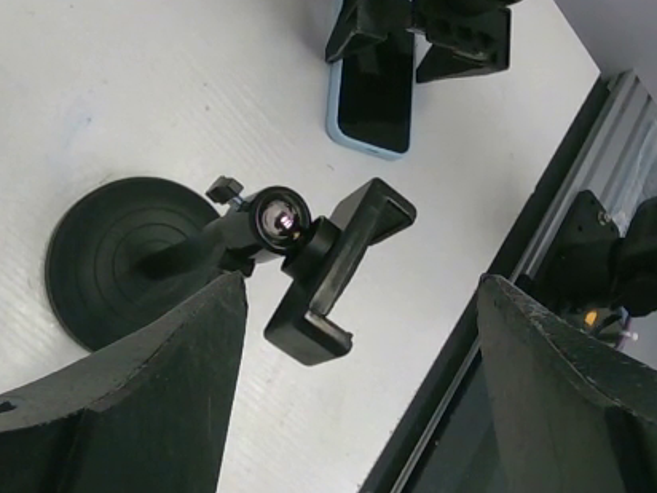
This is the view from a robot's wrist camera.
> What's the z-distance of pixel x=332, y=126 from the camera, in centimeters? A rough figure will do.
Approximately 47 centimeters
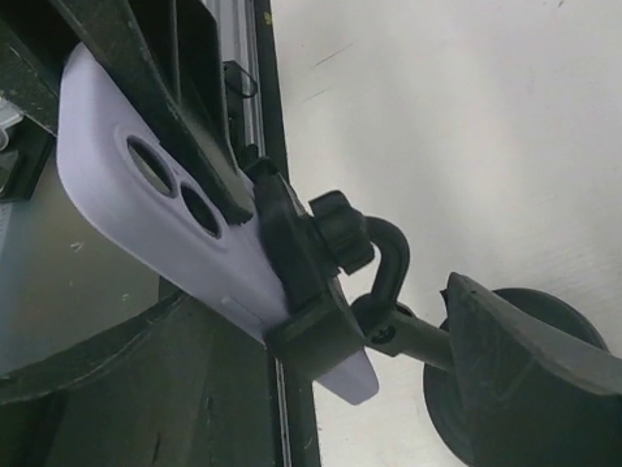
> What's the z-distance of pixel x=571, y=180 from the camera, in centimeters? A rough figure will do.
Approximately 34 centimeters
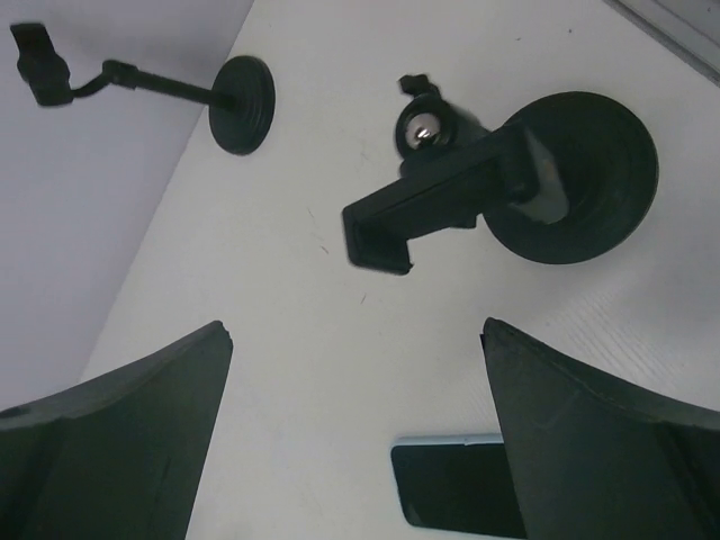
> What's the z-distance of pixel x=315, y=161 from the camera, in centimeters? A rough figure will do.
Approximately 44 centimeters
